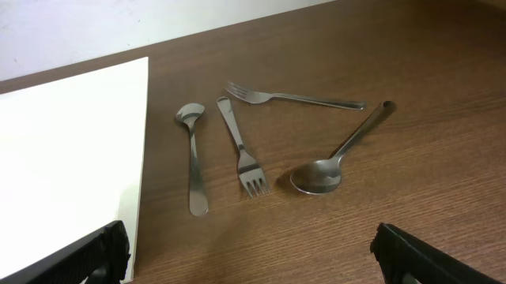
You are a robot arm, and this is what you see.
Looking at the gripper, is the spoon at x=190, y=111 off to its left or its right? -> Left.
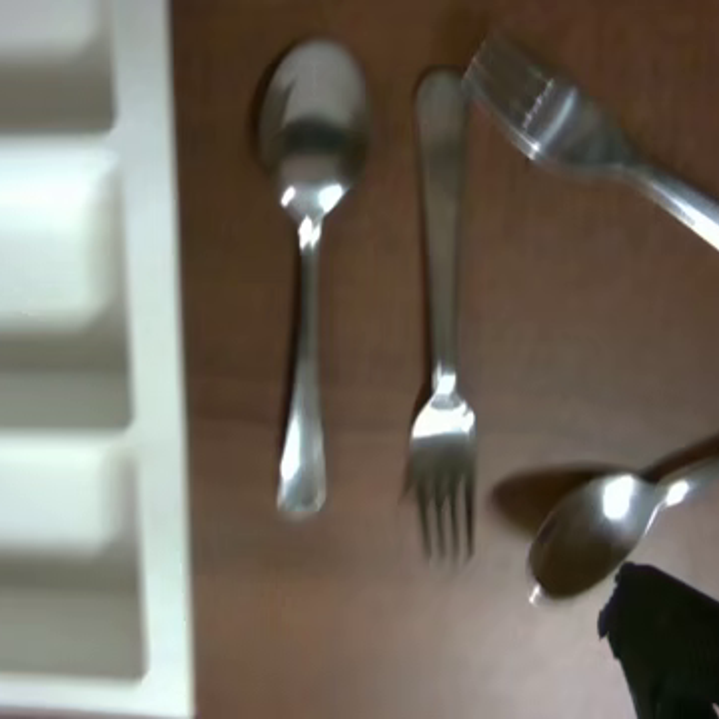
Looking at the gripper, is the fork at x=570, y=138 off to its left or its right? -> Right.
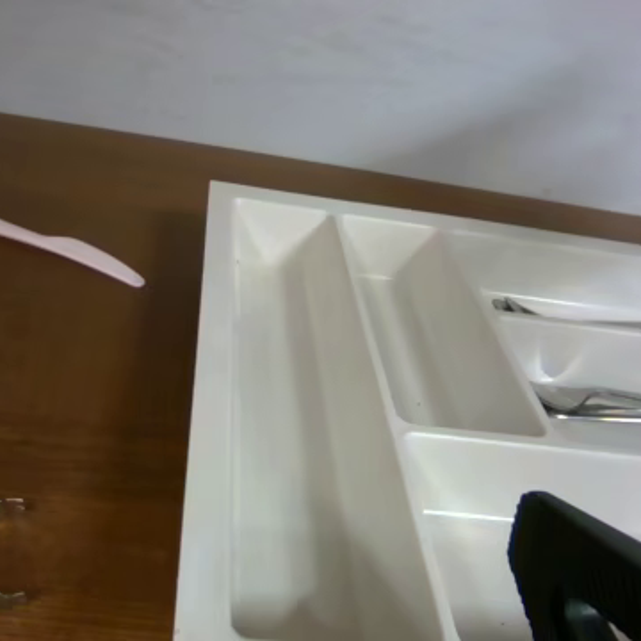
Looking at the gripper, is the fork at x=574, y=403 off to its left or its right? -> Right.
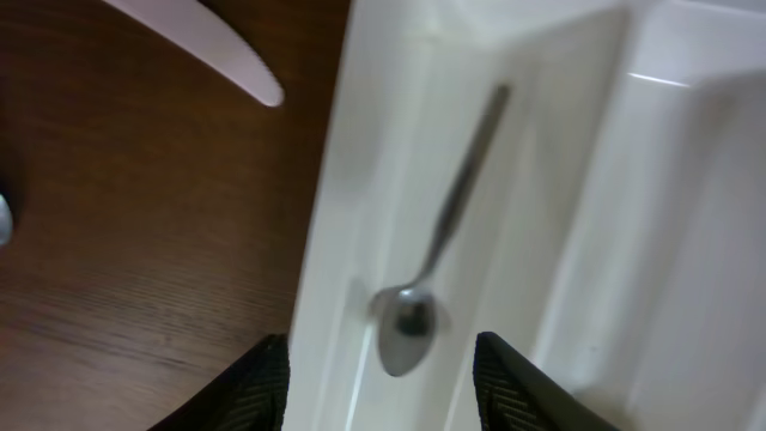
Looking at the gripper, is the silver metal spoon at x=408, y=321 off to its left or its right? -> Right.
